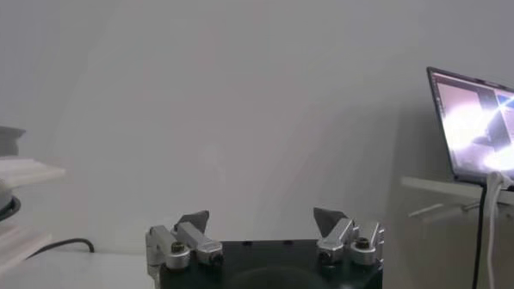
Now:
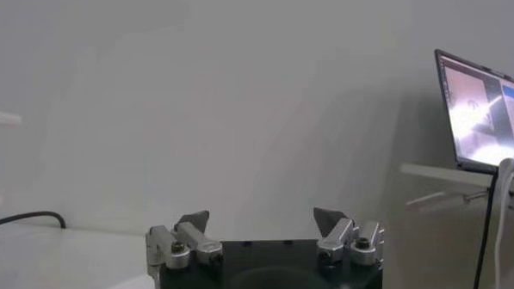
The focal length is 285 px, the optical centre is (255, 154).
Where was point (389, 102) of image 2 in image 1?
[388, 118]
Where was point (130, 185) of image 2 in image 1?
[149, 210]
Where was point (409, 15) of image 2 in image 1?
[401, 35]
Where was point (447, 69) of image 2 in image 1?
[439, 85]
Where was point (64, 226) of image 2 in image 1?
[92, 251]
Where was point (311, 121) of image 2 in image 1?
[313, 141]
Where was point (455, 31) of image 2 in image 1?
[448, 46]
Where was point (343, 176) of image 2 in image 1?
[347, 191]
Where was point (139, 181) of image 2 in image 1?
[157, 206]
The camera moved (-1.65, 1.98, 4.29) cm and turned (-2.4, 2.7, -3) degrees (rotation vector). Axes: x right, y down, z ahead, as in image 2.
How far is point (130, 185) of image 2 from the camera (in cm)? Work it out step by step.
In image 1: (149, 210)
Lens distortion: small
Without the rotation = (149, 210) rotated by (2.4, -2.7, 3) degrees = (132, 193)
Shift in y = 193 - 185 = 8 px, too small to triangulate
Depth by eye: about 51.7 cm
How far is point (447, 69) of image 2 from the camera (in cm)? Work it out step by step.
In image 1: (439, 85)
Lens distortion: small
Without the rotation = (439, 85) rotated by (2.4, -2.7, 3) degrees = (426, 84)
Shift in x = 426 - 447 = -21 px
Pixels from centre = 426 - 255 = 171 px
Depth = (focal length * move right - pixels from centre * move ahead) / shift = (285 * (-1.65) - 171 * 4.29) / (-21) = (-470.25 - 733.59) / (-21) = -1203.84 / (-21) = 57.3 cm
